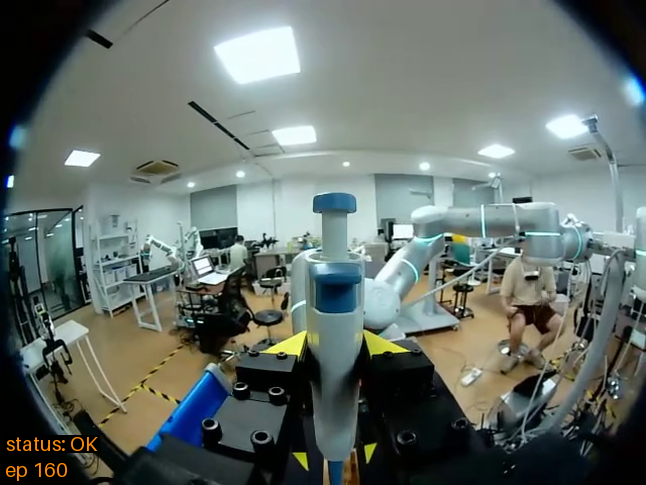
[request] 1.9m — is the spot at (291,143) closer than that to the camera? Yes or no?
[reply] No
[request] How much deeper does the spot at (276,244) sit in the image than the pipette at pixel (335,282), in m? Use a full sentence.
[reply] With the pipette at pixel (335,282) set to zero depth, the spot at (276,244) sits at 5.03m.
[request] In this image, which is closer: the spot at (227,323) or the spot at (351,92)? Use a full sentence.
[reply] Of the two, the spot at (227,323) and the spot at (351,92), the one nearest the camera is the spot at (227,323).
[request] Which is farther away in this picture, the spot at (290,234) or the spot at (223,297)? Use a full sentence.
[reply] Of the spot at (290,234) and the spot at (223,297), the camera is farther from the spot at (290,234).
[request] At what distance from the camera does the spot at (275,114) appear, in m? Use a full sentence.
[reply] The photo places the spot at (275,114) at a depth of 2.13m.
